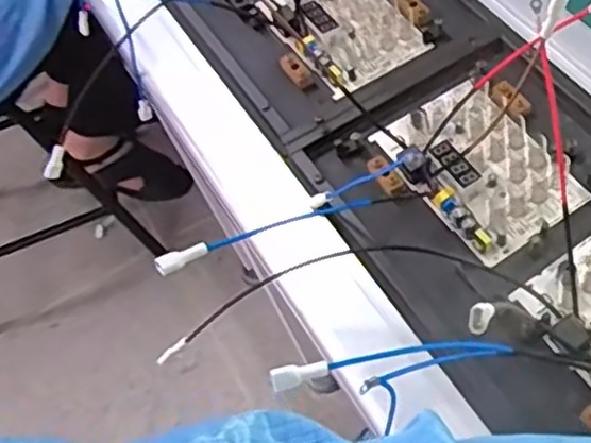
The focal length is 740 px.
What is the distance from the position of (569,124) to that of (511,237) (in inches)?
3.89

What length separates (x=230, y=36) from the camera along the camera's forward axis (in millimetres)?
572

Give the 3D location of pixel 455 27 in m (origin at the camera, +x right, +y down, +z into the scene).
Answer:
(0.125, -0.153, 0.562)

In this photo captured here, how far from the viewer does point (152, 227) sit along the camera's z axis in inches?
55.80

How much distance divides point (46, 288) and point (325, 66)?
100.1 cm

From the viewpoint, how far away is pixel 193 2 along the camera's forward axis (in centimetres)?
55.1

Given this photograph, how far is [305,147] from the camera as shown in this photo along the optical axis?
53.0 centimetres

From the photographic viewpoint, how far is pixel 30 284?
1.432 meters

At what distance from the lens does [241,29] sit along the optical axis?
58.9cm

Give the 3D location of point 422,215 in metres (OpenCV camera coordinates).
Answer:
(0.085, -0.004, 0.488)

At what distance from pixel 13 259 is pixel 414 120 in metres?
1.081

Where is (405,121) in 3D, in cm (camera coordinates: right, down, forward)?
(7.8, -7.1, 51.9)

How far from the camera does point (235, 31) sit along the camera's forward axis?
580mm

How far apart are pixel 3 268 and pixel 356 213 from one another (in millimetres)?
1050

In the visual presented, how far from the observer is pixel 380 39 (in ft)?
1.900

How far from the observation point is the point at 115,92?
4.015ft

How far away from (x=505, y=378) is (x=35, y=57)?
2.682ft
